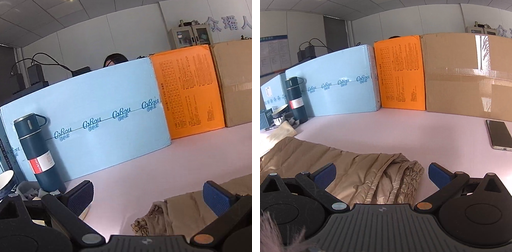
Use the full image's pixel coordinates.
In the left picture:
Query: Would you say the spot at x=236, y=57 is behind the dark blue thermos flask seen at x=38, y=149, depth-wise, from the camera's view?
[A] Yes
[B] No
Result: [A]
Query: Tell me how far into the scene the paper cup seen at x=3, y=185 sits, measured from the camera.
[A] 27.9 inches
[B] 11.0 inches
[C] 17.6 inches
Result: [C]
Query: ok so the spot at x=157, y=154 and the spot at x=220, y=4, which one is further away from the camera in this shot
[A] the spot at x=157, y=154
[B] the spot at x=220, y=4
Result: [B]
Query: checking depth order, the spot at x=39, y=8 or the spot at x=161, y=68 nearer the camera?
[A] the spot at x=161, y=68
[B] the spot at x=39, y=8
Result: [A]
Query: Checking: how far is the spot at x=202, y=120 from my camera right now?
[A] 23.2 inches
[B] 8.5 inches
[C] 5.2 inches
[D] 14.1 inches
Result: [A]
Query: Find the distance between the spot at x=88, y=51 and the camera.
[A] 1591.4 inches
[B] 339.7 inches
[C] 735.3 inches
[D] 157.0 inches
Result: [D]
